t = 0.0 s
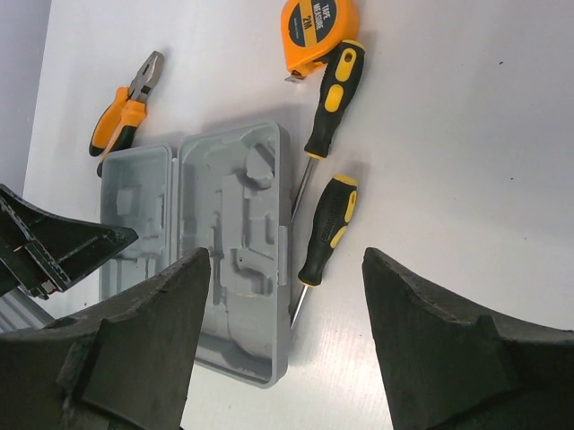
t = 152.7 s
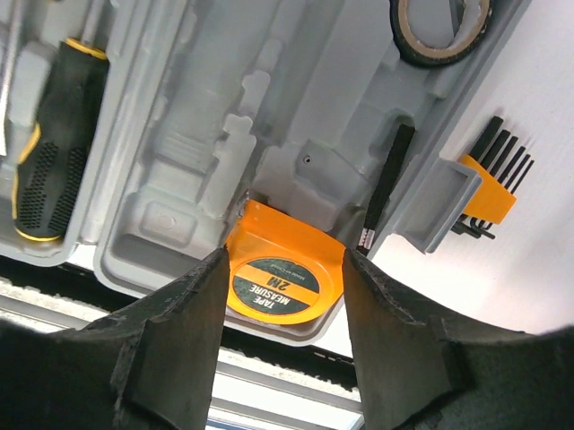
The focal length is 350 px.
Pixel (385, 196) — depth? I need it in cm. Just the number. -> 16.6
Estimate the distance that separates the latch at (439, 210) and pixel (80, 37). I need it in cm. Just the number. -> 16.1
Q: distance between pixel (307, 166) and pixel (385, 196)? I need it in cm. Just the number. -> 3.9
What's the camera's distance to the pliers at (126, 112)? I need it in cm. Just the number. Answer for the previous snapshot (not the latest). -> 37.8
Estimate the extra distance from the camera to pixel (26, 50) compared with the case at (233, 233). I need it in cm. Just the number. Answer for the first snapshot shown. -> 26.9
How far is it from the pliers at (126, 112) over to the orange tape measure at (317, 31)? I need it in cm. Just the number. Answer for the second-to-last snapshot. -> 23.5
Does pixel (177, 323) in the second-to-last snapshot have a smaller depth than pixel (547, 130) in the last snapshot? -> Yes.
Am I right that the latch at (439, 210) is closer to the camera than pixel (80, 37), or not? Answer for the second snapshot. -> No.
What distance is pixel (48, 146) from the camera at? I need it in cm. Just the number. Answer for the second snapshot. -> 13.4
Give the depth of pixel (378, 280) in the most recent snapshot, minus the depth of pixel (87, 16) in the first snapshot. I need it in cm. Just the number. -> -36.7
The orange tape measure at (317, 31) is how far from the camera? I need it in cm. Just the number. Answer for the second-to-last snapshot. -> 25.5
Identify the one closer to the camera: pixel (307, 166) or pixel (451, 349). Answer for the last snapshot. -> pixel (451, 349)
